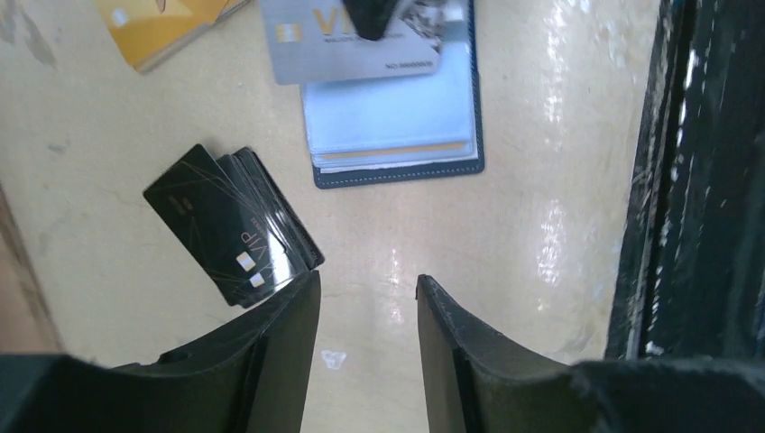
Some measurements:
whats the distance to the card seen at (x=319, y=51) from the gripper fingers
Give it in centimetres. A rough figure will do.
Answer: Approx. 13 cm
